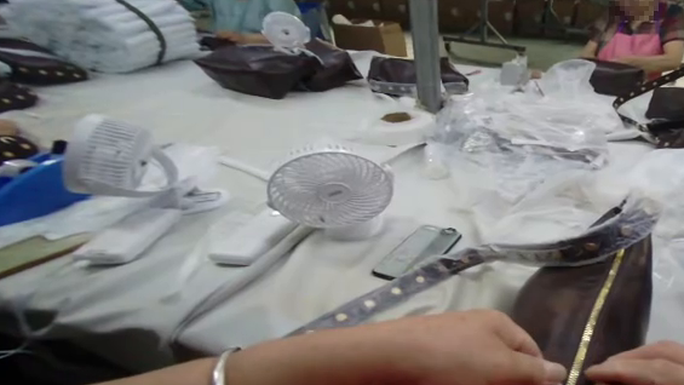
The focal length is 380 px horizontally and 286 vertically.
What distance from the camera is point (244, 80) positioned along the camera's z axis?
1491 mm

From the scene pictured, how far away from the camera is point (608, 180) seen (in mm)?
627

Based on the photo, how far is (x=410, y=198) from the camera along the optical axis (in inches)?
30.26

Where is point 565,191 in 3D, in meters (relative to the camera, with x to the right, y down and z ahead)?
(0.427, -0.013, 0.666)

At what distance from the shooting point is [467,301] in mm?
489

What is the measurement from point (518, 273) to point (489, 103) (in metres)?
0.654

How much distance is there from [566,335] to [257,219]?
602 mm

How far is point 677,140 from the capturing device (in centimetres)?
71.6

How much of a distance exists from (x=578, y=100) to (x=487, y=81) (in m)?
0.586

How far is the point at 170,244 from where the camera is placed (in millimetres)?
764

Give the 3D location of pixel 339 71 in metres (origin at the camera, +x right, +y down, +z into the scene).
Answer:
(0.012, -0.547, 1.479)

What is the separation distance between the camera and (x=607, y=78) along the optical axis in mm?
1197

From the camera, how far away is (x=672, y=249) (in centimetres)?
46.5

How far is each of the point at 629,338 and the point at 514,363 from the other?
16.2 cm

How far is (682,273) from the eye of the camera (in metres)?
0.421

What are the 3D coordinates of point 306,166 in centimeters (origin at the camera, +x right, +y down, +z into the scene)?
(-4.4, -4.8, 63.1)
